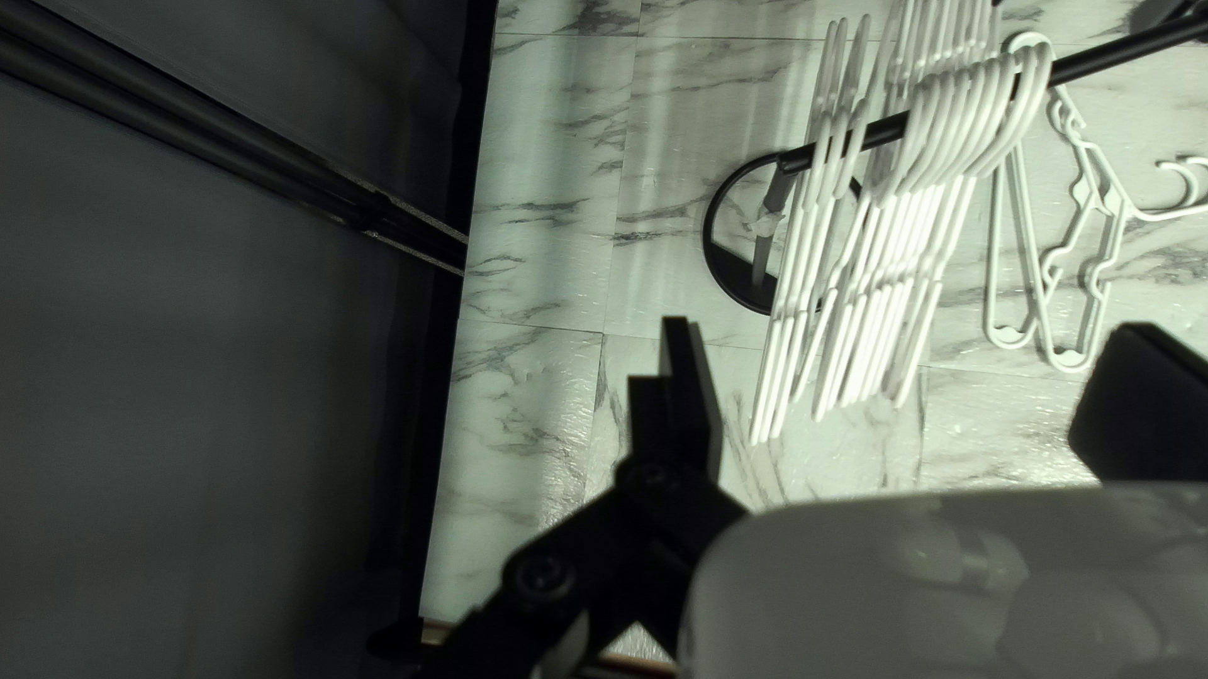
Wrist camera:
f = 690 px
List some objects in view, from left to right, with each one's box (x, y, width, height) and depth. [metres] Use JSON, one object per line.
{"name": "dark grey curtain", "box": [0, 0, 457, 679], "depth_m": 0.537}
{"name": "black metal clothes rack", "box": [0, 0, 467, 276], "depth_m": 0.391}
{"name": "black metal clothes rack", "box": [702, 2, 506, 313], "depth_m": 0.665}
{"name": "white plastic hanger", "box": [814, 2, 162, 416], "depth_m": 0.373}
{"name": "white plastic hanger", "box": [888, 45, 165, 362], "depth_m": 0.301}
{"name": "white plastic hanger", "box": [983, 86, 225, 286], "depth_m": 0.613}

